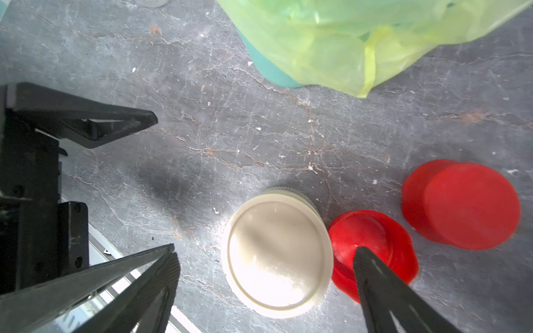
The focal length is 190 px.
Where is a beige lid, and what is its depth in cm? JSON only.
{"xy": [276, 244], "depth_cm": 13.0}
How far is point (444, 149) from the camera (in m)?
0.179
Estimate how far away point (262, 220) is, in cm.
13.3
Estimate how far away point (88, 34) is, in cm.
28.3
